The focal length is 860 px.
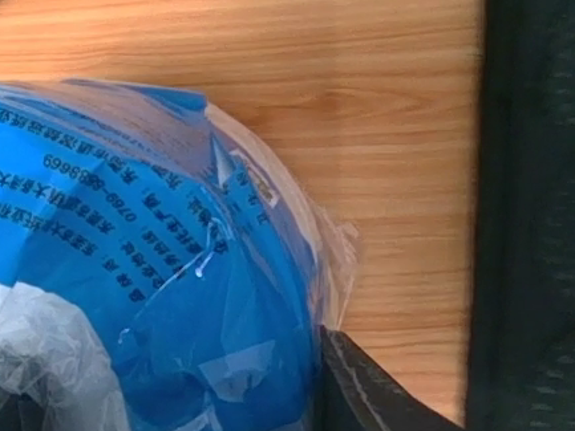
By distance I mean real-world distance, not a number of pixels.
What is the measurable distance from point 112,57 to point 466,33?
92mm

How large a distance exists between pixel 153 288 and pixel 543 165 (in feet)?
0.366

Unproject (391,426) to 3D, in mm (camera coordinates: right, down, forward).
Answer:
(12, 24, 99)

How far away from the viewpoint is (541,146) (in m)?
0.192

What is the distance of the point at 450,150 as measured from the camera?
0.210 m

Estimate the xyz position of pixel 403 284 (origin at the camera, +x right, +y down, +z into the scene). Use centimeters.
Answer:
(2.8, 1.7, 21.5)

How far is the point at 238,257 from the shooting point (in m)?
0.111

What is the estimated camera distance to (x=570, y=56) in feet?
0.624

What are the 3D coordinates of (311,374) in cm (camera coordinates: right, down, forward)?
(0.3, 2.2, 12.0)

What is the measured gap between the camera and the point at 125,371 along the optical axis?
10.7cm

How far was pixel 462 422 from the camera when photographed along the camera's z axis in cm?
19.4

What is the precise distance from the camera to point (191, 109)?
152 millimetres

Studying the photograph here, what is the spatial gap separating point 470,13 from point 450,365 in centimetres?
8.3

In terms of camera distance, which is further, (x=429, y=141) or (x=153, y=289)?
(x=429, y=141)

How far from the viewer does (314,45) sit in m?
0.216

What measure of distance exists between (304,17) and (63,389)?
13.4cm

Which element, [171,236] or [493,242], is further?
[493,242]

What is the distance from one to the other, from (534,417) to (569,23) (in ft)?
0.272

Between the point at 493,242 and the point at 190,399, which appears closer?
the point at 190,399

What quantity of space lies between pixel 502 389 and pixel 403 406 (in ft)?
0.285

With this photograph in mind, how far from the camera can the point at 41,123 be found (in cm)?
10.3
